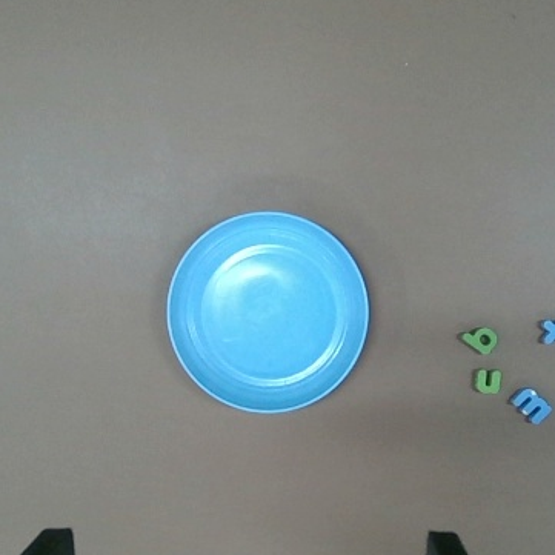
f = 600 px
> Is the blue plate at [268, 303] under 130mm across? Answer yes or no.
no
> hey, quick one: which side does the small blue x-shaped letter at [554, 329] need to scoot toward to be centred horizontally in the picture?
left
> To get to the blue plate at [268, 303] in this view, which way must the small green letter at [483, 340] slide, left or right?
left
